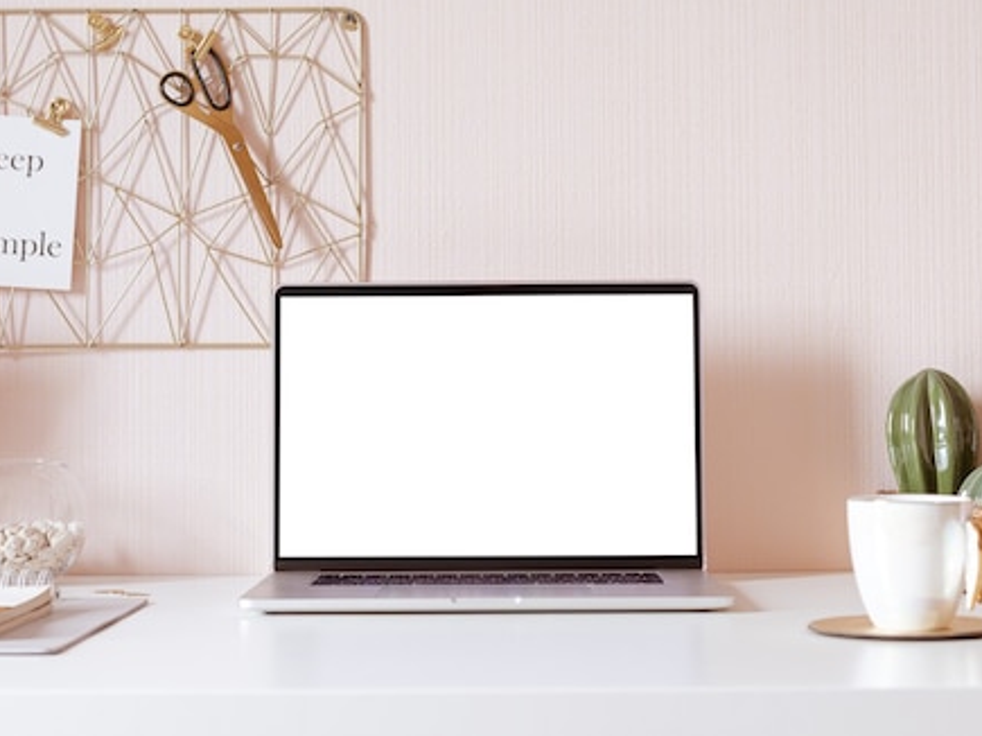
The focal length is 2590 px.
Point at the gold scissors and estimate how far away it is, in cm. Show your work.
Position in the image: (217, 116)
Edge pixels: (181, 30), (281, 247)
Apparent size = √((281 − 181)² + (247 − 30)²) = 239 px
Physical size ≈ 20.7 cm
Distance = focal length × physical size ÷ apparent size = 2590 × 20.7 ÷ 239 = 224.3 cm
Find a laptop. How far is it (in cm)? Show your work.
Position in the image: (488, 450)
Edge pixels: (276, 450), (696, 450)
Apparent size = 696 − 276 = 420 px
Physical size ≈ 34.2 cm
Distance = focal length × physical size ÷ apparent size = 2590 × 34.2 ÷ 420 = 210.9 cm
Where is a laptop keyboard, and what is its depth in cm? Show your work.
Position in the image: (504, 576)
Edge pixels: (314, 581), (658, 576)
Apparent size = √((658 − 314)² + (581 − 576)²) = 344 px
Physical size ≈ 27.4 cm
Distance = focal length × physical size ÷ apparent size = 2590 × 27.4 ÷ 344 = 206.3 cm
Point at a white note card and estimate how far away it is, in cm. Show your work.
Position in the image: (19, 204)
Edge pixels: (14, 287), (23, 118)
Apparent size = √((23 − 14)² + (287 − 118)²) = 169 px
Physical size ≈ 14.7 cm
Distance = focal length × physical size ÷ apparent size = 2590 × 14.7 ÷ 169 = 225.3 cm
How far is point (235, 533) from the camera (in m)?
2.235
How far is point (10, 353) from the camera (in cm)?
225.6
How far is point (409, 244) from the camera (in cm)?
224.5
